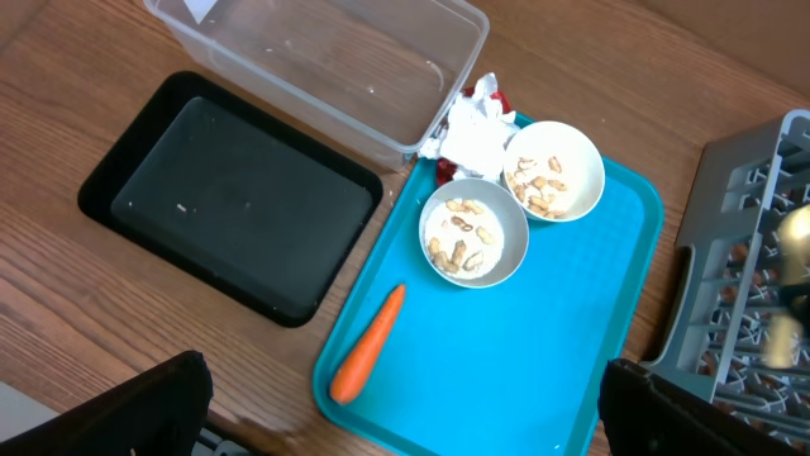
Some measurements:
Query: Width of the black tray please. I need it in centimetres.
Result: Approximately 19.3 cm
Query: how long is the thing, the black tray
I need it in centimetres.
Result: Approximately 27.4 cm
Query: Estimate the camera's range to the orange carrot. I need it in centimetres.
Result: Approximately 41.7 cm
